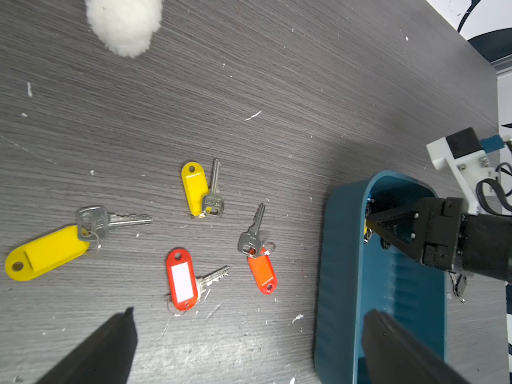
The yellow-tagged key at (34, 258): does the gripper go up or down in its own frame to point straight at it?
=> down
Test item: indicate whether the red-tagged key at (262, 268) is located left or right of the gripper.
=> right
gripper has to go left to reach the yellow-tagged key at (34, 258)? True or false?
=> true
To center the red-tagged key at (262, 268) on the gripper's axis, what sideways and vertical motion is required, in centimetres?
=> right by 2.0 centimetres, down by 9.9 centimetres
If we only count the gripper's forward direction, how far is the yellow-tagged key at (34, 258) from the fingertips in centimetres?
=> about 7.1 centimetres
